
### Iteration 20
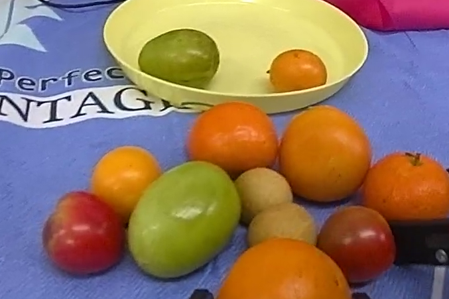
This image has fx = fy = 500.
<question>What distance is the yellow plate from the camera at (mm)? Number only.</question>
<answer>390</answer>

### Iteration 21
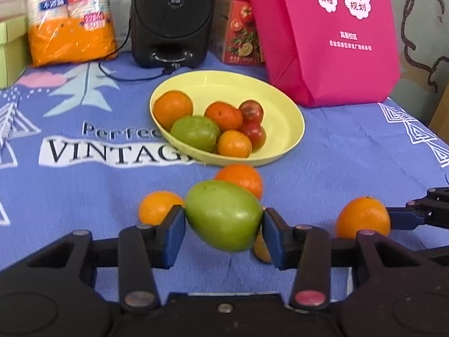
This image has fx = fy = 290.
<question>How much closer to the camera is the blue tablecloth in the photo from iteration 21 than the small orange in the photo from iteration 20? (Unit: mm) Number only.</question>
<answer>90</answer>
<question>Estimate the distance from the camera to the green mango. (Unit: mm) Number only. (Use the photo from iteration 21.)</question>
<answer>134</answer>
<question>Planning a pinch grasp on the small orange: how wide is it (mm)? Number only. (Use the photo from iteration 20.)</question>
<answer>34</answer>
